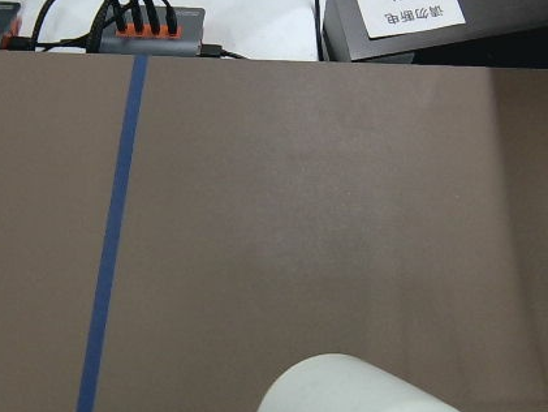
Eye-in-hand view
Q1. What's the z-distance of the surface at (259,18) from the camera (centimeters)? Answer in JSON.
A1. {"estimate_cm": 56.8}

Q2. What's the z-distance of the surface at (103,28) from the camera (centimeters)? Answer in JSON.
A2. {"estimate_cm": 47.8}

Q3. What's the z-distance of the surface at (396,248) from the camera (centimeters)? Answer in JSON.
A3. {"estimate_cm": 38.5}

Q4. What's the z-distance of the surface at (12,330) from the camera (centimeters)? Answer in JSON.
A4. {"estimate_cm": 36.6}

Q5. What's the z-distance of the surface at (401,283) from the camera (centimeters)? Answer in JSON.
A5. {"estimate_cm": 37.7}

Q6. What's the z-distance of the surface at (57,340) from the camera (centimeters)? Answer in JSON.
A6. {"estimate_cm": 36.4}

